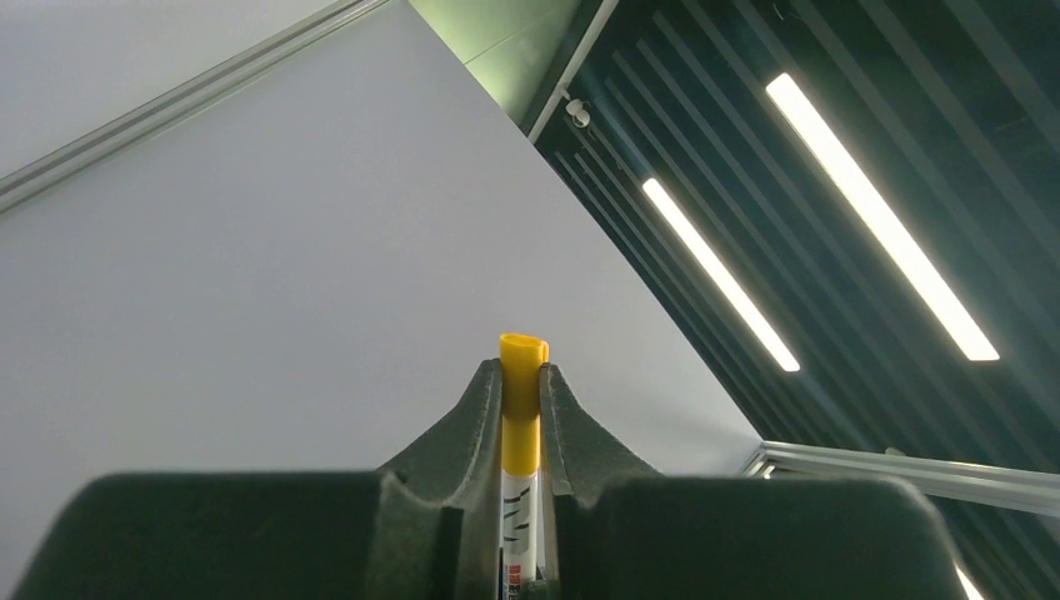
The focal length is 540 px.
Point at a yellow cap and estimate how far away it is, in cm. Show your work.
Pixel: (524, 350)
Opposite edges: (524, 335), (524, 475)
Apparent span = 475 - 335 = 140 px
Real span ≈ 3.6 cm
Distance = focal length · real span / apparent span = 540 · 3.6 / 140 = 13.9 cm
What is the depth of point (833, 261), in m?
2.217
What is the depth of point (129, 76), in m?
0.713
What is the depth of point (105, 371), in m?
0.719
